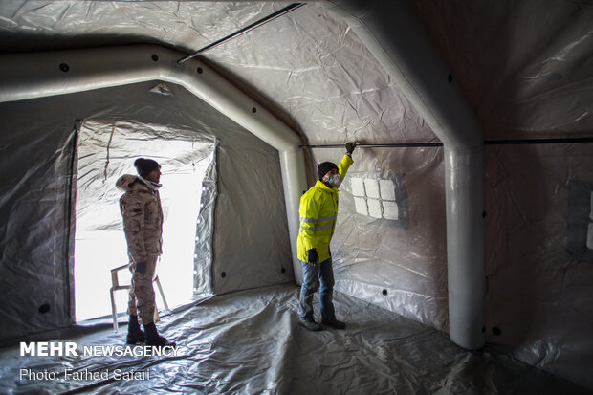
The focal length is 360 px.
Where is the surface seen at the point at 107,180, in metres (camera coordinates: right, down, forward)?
(-1.77, -0.16, 3.37)

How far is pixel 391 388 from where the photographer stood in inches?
82.7

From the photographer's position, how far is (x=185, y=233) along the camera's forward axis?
4113 millimetres

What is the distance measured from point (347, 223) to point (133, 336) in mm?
1984

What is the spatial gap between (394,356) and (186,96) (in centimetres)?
267

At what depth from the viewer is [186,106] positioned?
320 centimetres

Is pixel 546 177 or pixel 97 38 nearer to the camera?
pixel 546 177

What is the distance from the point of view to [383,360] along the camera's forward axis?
7.84 ft

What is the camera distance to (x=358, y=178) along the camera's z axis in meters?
3.12

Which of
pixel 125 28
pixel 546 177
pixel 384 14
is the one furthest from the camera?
pixel 125 28

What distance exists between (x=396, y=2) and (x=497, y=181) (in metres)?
1.29

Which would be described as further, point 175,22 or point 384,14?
point 175,22

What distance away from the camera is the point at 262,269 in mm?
3723

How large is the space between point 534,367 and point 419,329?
75 cm

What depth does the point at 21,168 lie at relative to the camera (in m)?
2.50

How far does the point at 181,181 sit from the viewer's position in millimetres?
3955

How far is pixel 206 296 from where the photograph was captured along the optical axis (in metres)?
3.43

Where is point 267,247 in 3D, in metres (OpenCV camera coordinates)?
(-0.30, 0.52, 3.75)

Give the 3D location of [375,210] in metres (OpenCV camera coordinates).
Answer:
(0.67, 0.11, 3.05)

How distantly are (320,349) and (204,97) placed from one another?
7.26 ft

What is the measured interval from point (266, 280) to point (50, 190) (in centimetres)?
206

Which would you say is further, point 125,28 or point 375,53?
point 125,28

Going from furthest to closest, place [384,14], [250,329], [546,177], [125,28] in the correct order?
[250,329]
[125,28]
[546,177]
[384,14]
